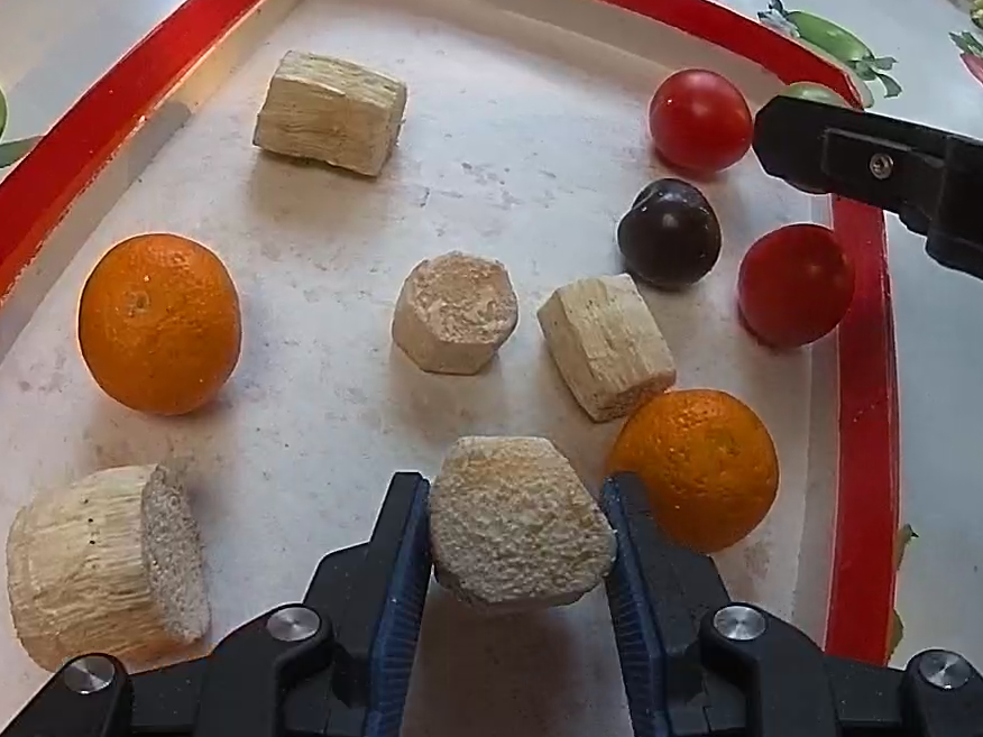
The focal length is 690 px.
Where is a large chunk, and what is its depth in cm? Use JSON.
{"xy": [109, 565], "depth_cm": 8.6}
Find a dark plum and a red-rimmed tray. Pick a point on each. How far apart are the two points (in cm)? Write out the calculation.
Dark plum: pixel (670, 248), depth ≈ 16.6 cm
Red-rimmed tray: pixel (867, 296), depth ≈ 16.8 cm
Gap in the image plane ≈ 5.8 cm
Depth gap = 16.8 - 16.6 = 0.2 cm
Distance = √(gap in the image plane² + depth gap²) = √(5.8² + 0.2²) = 5.8 cm
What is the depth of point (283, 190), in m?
0.172
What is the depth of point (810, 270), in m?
0.159
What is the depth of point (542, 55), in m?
0.226
